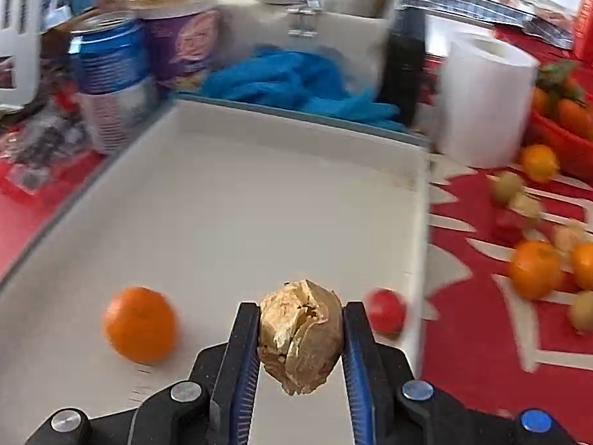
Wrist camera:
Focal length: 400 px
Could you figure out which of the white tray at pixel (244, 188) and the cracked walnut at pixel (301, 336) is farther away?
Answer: The white tray
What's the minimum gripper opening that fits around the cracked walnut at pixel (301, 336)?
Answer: 0.9 inches
